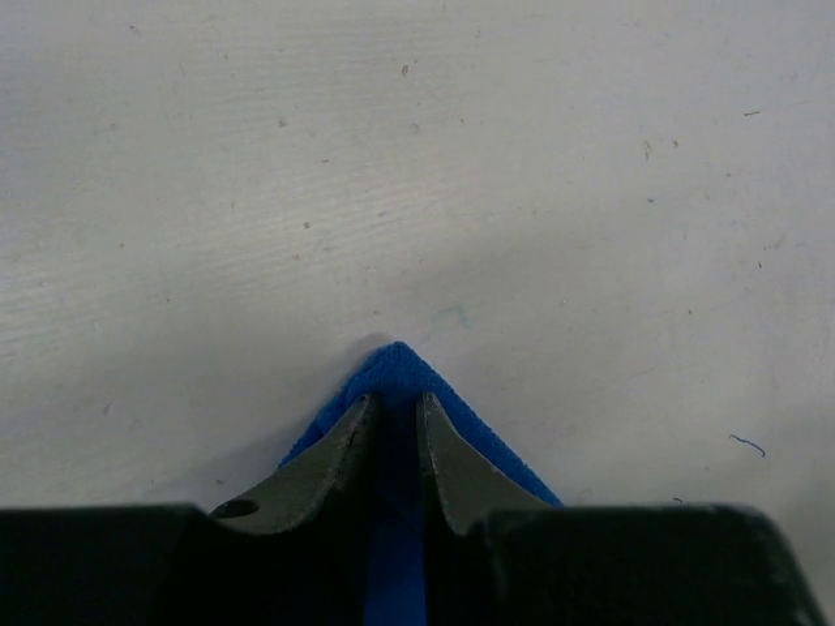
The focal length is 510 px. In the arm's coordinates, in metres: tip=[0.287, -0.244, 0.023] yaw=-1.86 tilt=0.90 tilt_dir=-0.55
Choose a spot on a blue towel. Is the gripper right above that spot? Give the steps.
Blue towel: at (395, 374)
Going straight down, the gripper lands at: (392, 398)
Offset right in the picture ≈ 0.002 m
Offset up in the picture ≈ 0.007 m
Picture right, in the arm's axes = (cos(yaw), sin(yaw)) = (cos(-1.86), sin(-1.86)) = (-0.285, -0.958)
Picture up, in the arm's axes = (-sin(yaw), cos(yaw)) = (0.958, -0.285)
Move = offset right · picture right + offset up · picture up = 0.002 · (-0.285, -0.958) + 0.007 · (0.958, -0.285) = (0.006, -0.004) m
New position = tip + move = (0.287, -0.244) + (0.006, -0.004) = (0.293, -0.248) m
Distance to move = √(0.006² + (-0.004)²) = 0.007 m
Lined up (within 0.02 m)? 0.007 < 0.02, so yes
